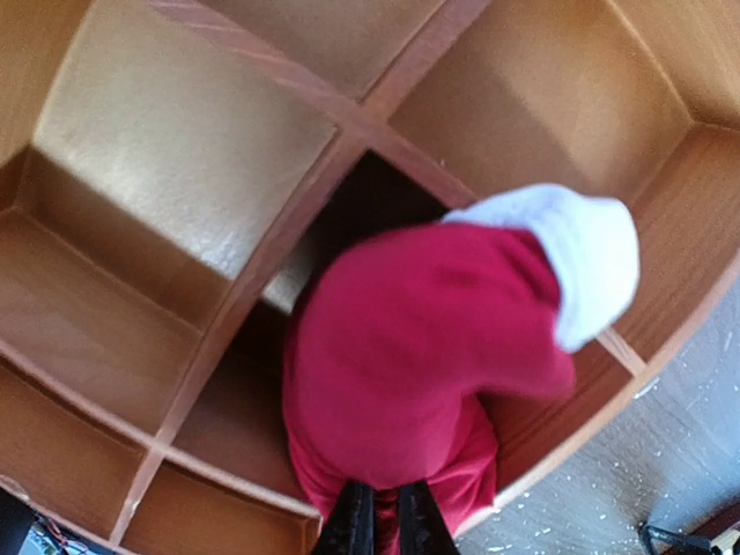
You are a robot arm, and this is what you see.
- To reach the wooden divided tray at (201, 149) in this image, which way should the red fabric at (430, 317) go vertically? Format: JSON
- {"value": "up"}
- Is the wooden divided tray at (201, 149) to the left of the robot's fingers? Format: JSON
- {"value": true}
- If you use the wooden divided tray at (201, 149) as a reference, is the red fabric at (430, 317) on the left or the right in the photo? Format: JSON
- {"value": "right"}
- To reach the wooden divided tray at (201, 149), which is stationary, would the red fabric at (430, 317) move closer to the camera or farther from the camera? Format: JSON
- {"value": "farther"}
